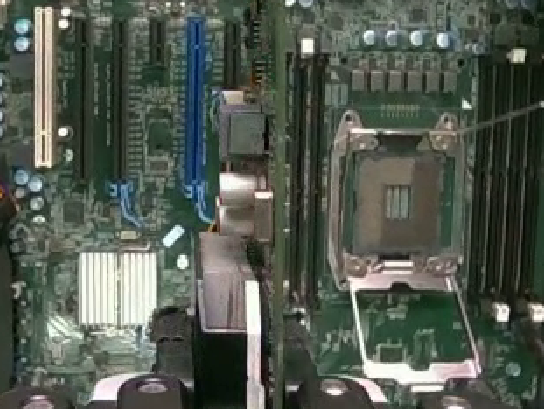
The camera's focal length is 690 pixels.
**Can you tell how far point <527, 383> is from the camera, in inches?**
17.3 inches

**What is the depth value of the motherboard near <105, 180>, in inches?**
14.9 inches

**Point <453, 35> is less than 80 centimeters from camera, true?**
yes

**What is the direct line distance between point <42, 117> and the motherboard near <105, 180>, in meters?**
0.050 meters

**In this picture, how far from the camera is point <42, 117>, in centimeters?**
35.6 centimeters

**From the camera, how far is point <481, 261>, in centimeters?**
41.8 centimeters

